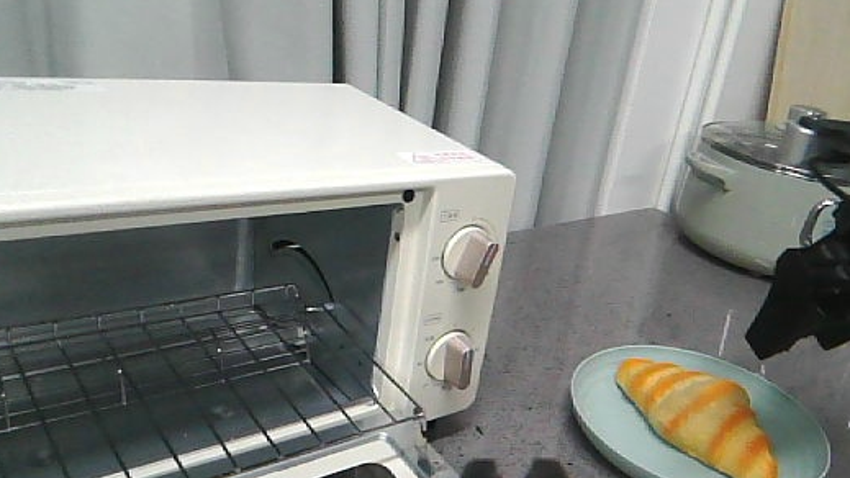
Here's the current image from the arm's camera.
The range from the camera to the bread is 59.4 cm.
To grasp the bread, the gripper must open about 6.3 cm.
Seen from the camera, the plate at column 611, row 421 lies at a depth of 61.1 cm.
